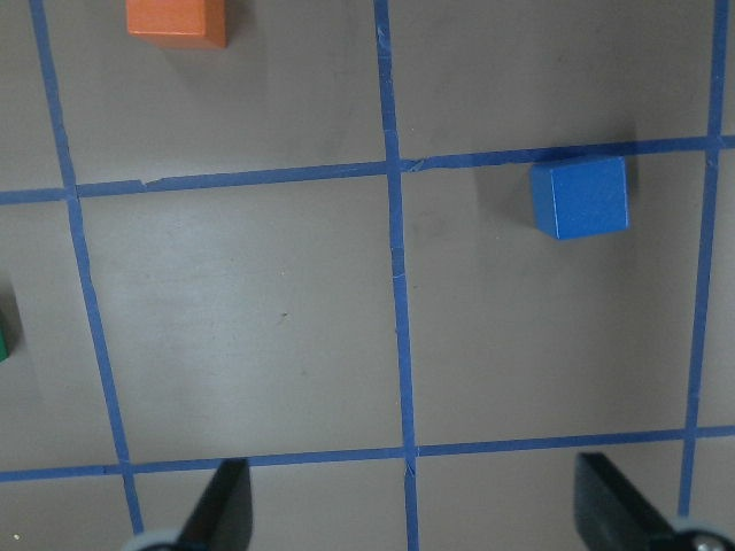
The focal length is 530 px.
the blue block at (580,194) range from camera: 350 millimetres
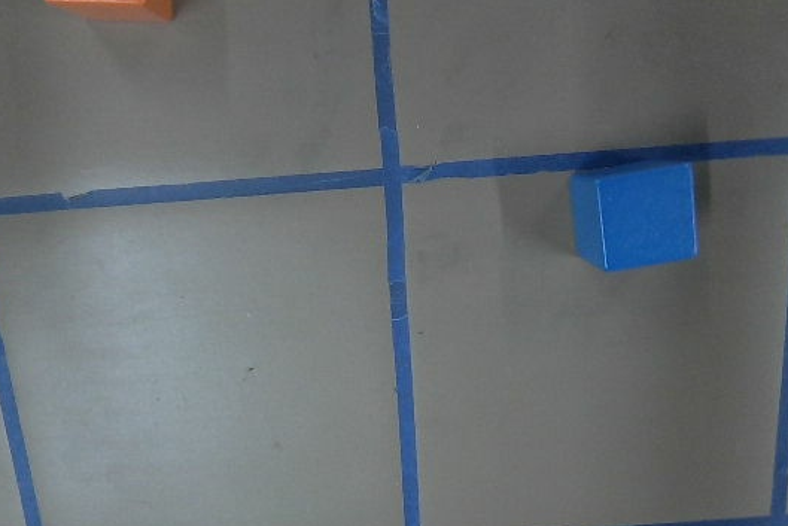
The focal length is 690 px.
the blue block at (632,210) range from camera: 349 millimetres
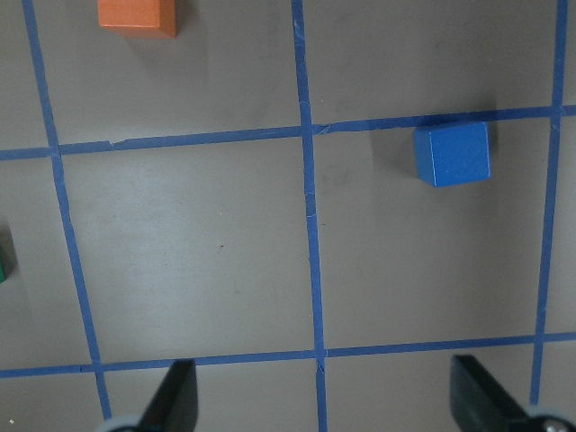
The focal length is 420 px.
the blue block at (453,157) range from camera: 352 millimetres
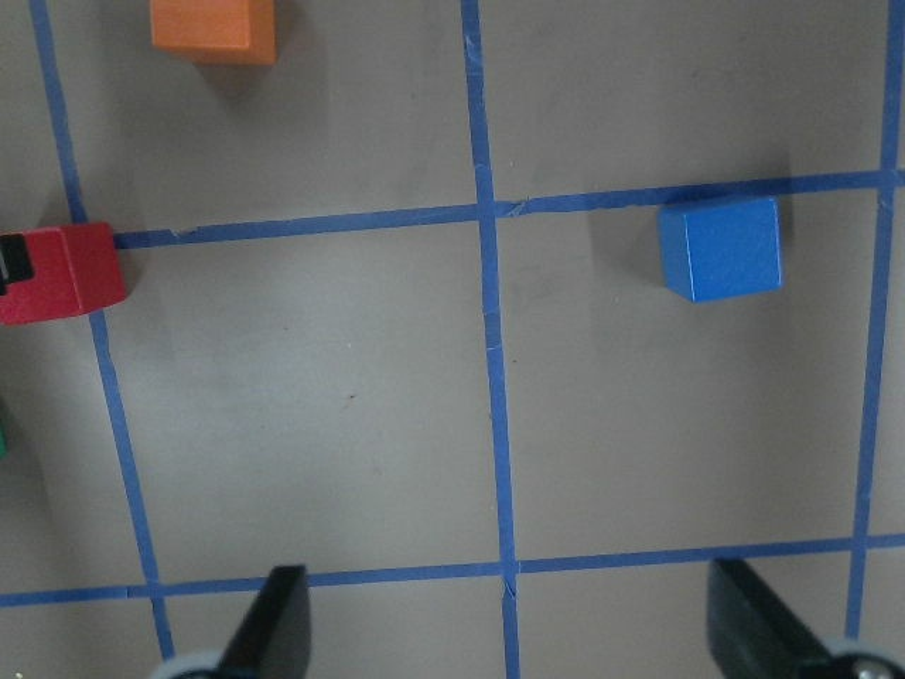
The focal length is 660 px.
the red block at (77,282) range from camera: 354 millimetres
